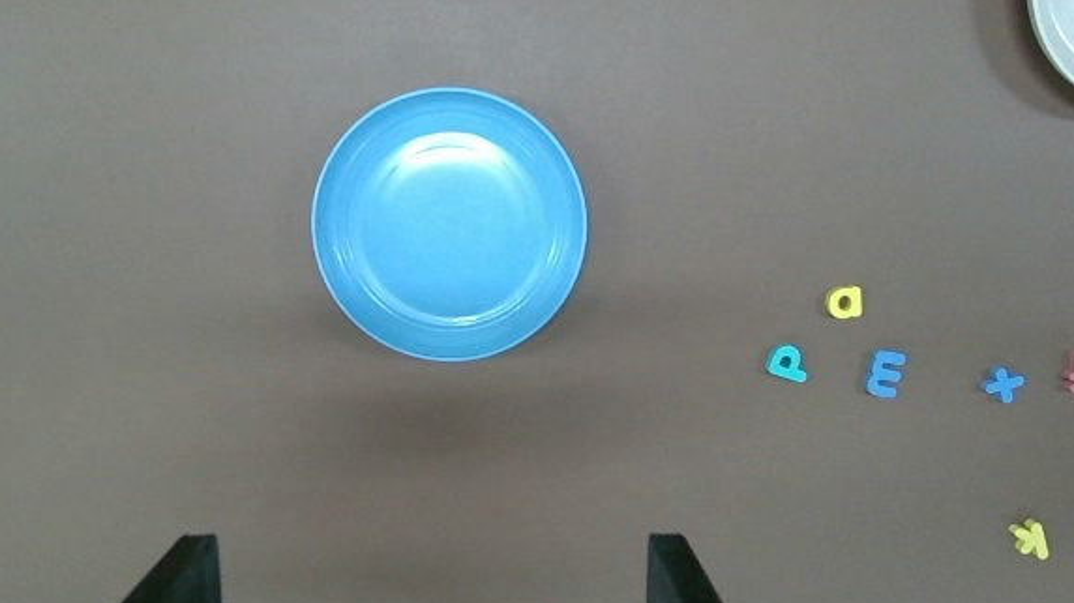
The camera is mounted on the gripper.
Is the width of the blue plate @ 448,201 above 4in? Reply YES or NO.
YES
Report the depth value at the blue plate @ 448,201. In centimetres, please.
54.1
